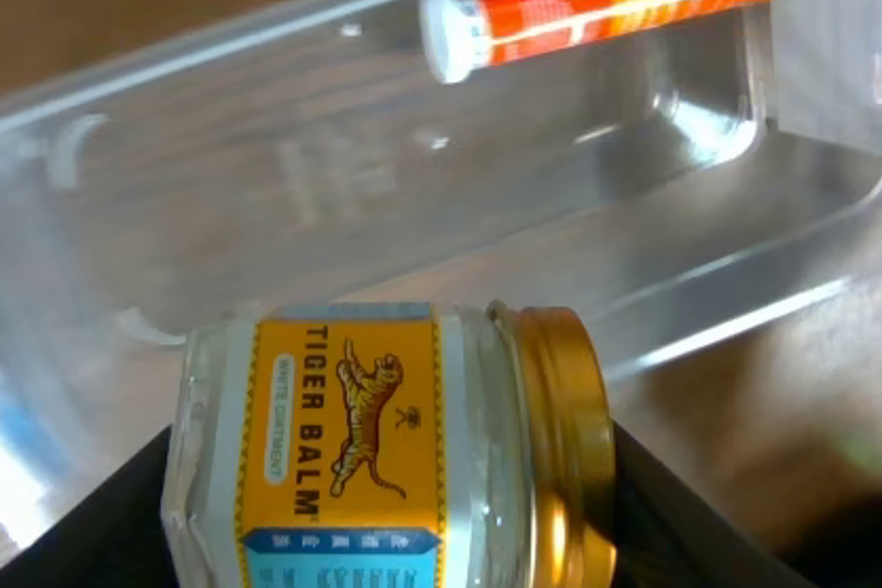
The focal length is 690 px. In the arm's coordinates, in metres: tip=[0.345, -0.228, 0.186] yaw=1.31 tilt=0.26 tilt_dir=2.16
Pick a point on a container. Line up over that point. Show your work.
Container: at (392, 449)
Going straight down, the gripper lands at: (314, 175)
Offset right in the image ≈ -0.003 m
Offset up in the image ≈ 0.015 m, after correcting for the viewing angle (in raw pixels, the point is below the landing spot)
Image right, in the arm's axes = (cos(yaw), sin(yaw)) = (cos(1.31), sin(1.31)) = (0.258, 0.966)
Image up, in the arm's axes = (-sin(yaw), cos(yaw)) = (-0.966, 0.258)
Move = offset right · image right + offset up · image up = -0.003 · (0.258, 0.966) + 0.015 · (-0.966, 0.258) = (-0.015, 0.001) m
New position = tip + move = (0.345, -0.228) + (-0.015, 0.001) = (0.330, -0.227) m
Length of the move = √((-0.015)² + 0.001²) = 0.015 m
Lined up before moving (within 0.02 m)? 0.015 < 0.02, so yes
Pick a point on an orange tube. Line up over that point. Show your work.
Orange tube: at (502, 24)
Going straight down, the gripper lands at: (314, 175)
Offset right in the image ≈ 0.066 m
Offset up in the image ≈ 0.060 m
Image right, in the arm's axes = (cos(yaw), sin(yaw)) = (cos(1.31), sin(1.31)) = (0.258, 0.966)
Image up, in the arm's axes = (-sin(yaw), cos(yaw)) = (-0.966, 0.258)
Move = offset right · image right + offset up · image up = 0.066 · (0.258, 0.966) + 0.060 · (-0.966, 0.258) = (-0.041, 0.079) m
New position = tip + move = (0.345, -0.228) + (-0.041, 0.079) = (0.304, -0.149) m
Length of the move = √((-0.041)² + 0.079²) = 0.089 m
Lined up before moving (within 0.02 m)? 0.089 ≥ 0.02, so no
